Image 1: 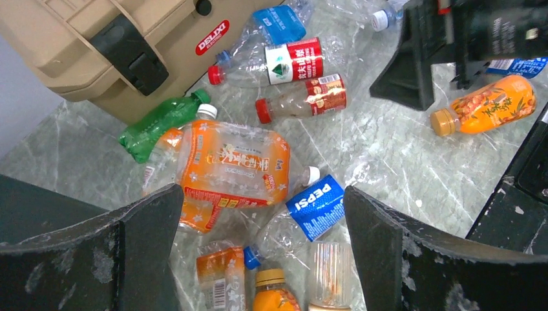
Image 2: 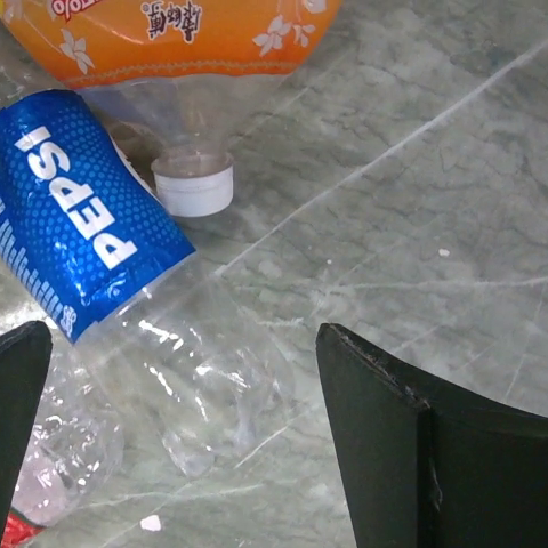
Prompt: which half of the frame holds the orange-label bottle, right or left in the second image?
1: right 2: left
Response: 2

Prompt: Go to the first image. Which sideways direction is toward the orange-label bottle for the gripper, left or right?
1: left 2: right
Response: 2

